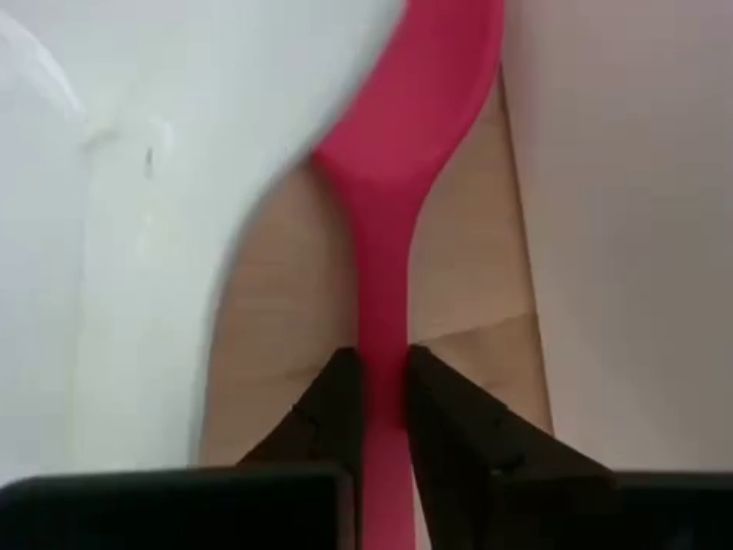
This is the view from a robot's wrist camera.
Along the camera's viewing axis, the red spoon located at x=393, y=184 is 0.098 metres out.
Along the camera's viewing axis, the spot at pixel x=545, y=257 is 0.114 metres out.
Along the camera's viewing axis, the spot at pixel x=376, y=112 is 0.097 metres out.
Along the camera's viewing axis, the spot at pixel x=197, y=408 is 0.099 metres out.
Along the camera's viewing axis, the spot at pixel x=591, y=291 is 0.102 metres out.
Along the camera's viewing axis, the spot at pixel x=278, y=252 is 0.101 metres out.
